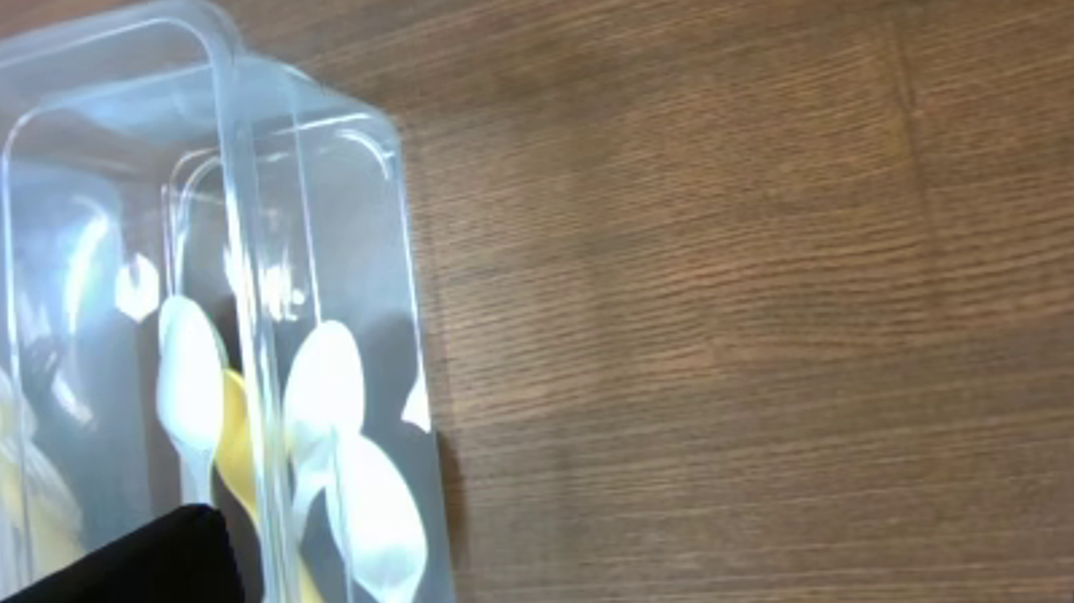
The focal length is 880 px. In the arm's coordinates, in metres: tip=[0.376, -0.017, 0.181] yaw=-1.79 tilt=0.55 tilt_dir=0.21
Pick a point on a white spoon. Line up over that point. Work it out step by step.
White spoon: pixel (375, 515)
Spot straight below the gripper: (808, 380)
Gap right in the image ≈ -0.148 m
Gap up in the image ≈ -0.051 m
Image right, in the arm's axes = (cos(yaw), sin(yaw)) = (cos(-1.79), sin(-1.79)) = (-0.217, -0.976)
Image up, in the arm's axes = (-sin(yaw), cos(yaw)) = (0.976, -0.217)
Move = gap right * image right + gap up * image up = -0.148 * (-0.217, -0.976) + (-0.051) * (0.976, -0.217) = (-0.018, 0.156) m
Goal = tip + move = (0.376, -0.017) + (-0.018, 0.156) = (0.358, 0.139) m
Length of the move = sqrt((-0.018)^2 + 0.156^2) = 0.157 m
Lined up already (within 0.02 m)? 0.157 >= 0.02, so no
